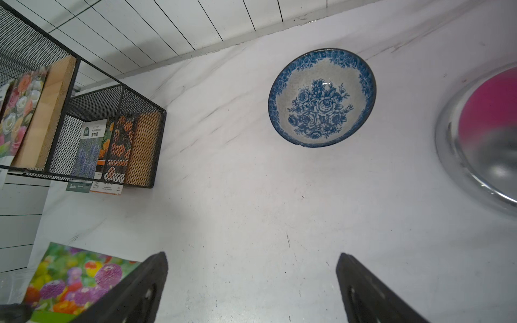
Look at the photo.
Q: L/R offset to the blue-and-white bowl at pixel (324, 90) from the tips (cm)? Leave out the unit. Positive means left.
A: -9.8
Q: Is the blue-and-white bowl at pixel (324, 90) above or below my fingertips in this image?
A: above
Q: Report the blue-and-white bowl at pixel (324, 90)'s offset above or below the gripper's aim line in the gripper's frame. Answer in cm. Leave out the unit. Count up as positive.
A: 5.8
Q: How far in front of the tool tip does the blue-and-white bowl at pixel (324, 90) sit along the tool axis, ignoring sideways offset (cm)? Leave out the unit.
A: 20.9
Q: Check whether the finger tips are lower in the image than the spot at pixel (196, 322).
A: no
